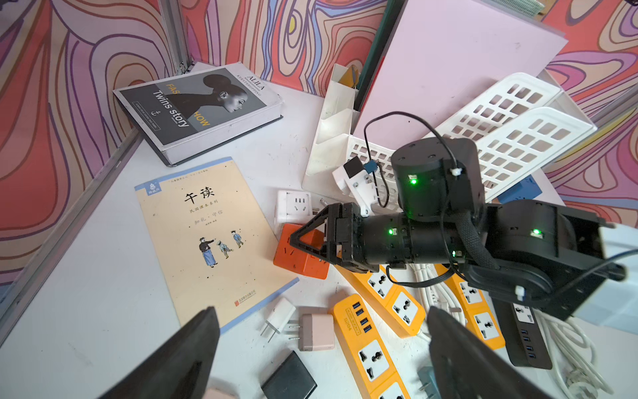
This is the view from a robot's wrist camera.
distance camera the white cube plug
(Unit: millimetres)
357 millimetres
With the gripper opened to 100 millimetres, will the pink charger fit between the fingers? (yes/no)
Yes
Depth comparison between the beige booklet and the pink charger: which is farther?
The beige booklet
